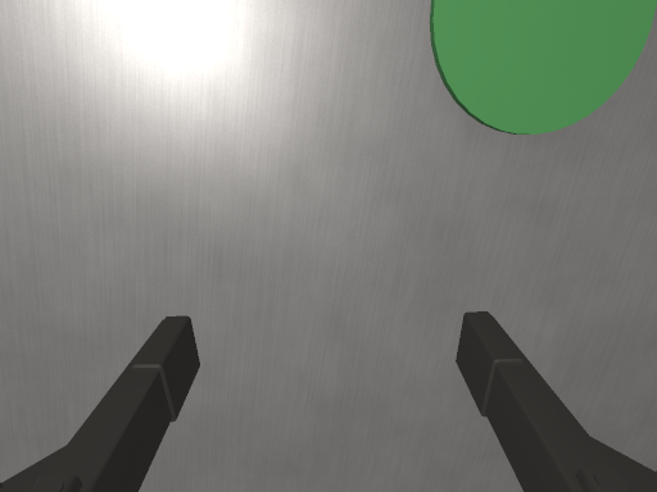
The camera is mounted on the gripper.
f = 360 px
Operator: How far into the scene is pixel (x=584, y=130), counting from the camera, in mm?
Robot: roughly 164 mm
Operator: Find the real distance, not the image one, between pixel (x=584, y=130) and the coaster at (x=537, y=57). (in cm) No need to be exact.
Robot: roughly 4 cm
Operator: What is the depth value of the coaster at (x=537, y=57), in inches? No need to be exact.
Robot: roughly 6 in
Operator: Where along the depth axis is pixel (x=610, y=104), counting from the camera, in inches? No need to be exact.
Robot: roughly 6 in
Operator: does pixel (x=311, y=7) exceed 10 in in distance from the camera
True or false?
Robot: false
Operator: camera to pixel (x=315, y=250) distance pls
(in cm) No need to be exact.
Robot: roughly 17 cm
